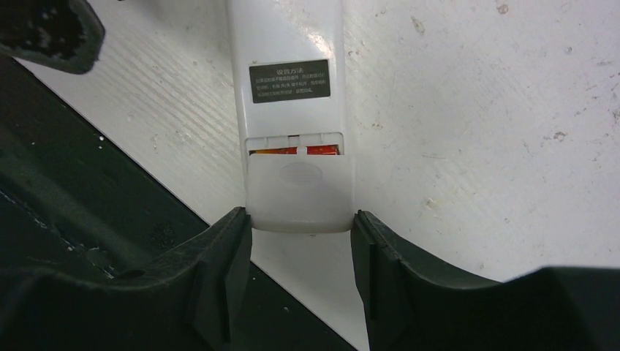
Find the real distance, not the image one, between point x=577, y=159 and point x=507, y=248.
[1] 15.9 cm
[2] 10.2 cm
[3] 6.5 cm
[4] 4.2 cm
3

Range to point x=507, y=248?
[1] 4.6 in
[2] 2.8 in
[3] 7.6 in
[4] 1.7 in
3

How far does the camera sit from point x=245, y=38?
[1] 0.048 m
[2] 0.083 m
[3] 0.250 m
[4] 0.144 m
4

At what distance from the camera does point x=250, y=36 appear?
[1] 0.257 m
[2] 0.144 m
2

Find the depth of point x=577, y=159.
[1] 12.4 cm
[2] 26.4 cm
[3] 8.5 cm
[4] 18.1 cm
4

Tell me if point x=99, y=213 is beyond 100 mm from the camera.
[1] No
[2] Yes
2

